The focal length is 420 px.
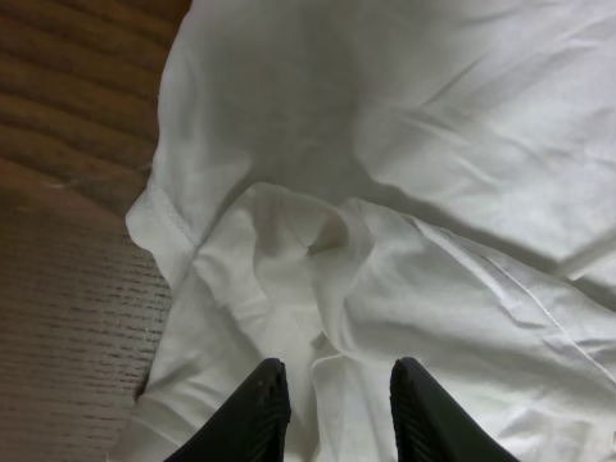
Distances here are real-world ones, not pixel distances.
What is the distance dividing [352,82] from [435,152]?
0.043 meters

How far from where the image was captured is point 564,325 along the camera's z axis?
7.45 inches

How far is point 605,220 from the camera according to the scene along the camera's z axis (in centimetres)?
18.3

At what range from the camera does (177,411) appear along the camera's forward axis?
17.1 cm

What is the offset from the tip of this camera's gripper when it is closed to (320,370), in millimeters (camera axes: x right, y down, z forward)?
(-1, 26, 84)

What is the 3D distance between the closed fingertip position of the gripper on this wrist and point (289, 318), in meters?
0.078

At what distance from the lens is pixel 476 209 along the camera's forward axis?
173 mm

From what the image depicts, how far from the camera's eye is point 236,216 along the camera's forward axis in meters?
0.158

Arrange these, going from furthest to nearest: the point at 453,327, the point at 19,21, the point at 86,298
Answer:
the point at 453,327
the point at 86,298
the point at 19,21

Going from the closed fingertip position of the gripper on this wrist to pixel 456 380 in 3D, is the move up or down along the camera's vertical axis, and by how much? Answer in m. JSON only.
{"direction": "down", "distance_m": 0.036}

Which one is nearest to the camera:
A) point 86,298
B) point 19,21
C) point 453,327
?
point 19,21

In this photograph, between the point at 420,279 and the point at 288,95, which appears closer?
the point at 288,95

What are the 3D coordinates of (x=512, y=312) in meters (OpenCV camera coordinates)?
(0.094, 0.038, 0.184)

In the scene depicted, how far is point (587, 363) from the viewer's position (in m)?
0.197

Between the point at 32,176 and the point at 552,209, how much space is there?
206mm

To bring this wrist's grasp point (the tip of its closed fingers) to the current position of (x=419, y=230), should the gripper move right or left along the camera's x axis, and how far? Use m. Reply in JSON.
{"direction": "right", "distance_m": 0.039}

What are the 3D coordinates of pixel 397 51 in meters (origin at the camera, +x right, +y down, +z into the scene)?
(0.034, -0.068, 0.155)

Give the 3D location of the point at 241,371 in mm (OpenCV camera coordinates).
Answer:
(-26, 57, 172)

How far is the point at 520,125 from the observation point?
0.553 feet

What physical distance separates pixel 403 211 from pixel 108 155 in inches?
4.39

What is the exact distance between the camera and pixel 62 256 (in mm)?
156

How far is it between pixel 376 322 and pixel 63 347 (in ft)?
0.401

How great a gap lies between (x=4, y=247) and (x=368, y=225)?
131mm

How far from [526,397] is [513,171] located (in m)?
0.112

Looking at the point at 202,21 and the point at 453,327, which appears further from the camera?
the point at 453,327

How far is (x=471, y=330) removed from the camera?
0.185 m
